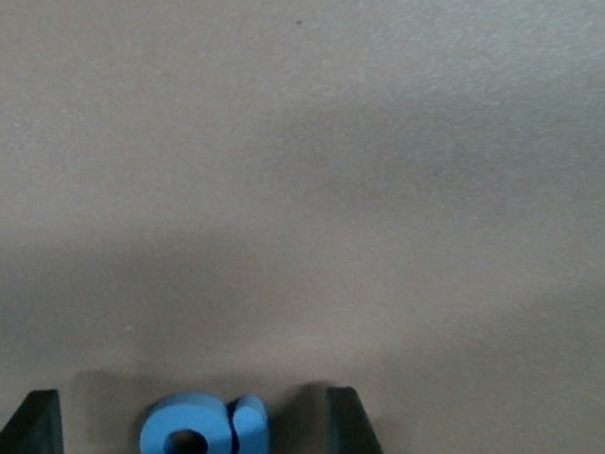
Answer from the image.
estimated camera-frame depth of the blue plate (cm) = Blue plate not visible
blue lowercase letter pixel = (205, 445)
